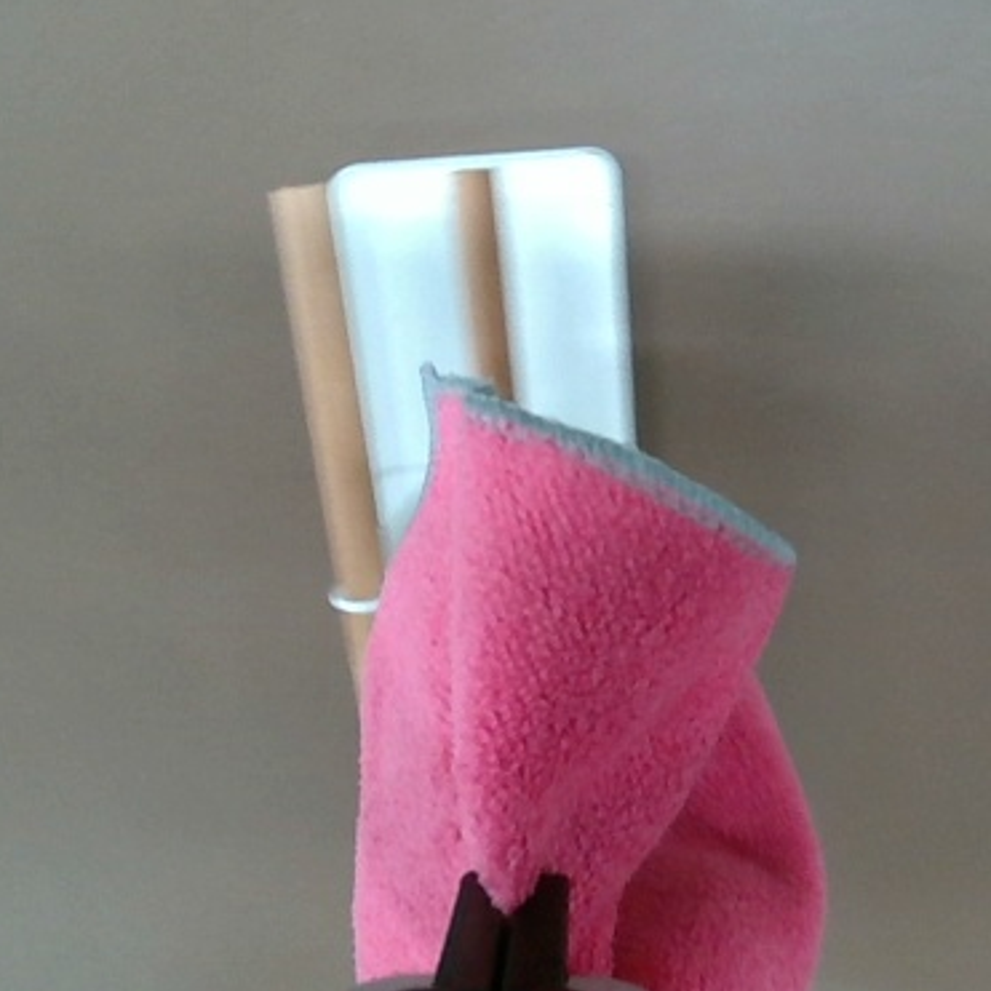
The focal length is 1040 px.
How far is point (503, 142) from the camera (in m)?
0.377
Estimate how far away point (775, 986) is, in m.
0.175
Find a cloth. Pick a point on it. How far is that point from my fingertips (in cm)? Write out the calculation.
Where the fingertips would meet: pixel (512, 931), depth ≈ 16.4 cm
Cloth: pixel (564, 714), depth ≈ 16.0 cm
Ahead = object depth - fingertip depth = 16.0 - 16.4 = -0.4 cm
Right of the fingertips ≈ 0.8 cm
Down from the fingertips ≈ -3.5 cm
Straight-line distance = sqrt(ahead^2 + right^2 + down^2) = sqrt((-0.4)^2 + 0.8^2 + (-3.5)^2) = 3.6 cm
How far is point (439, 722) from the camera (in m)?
0.171
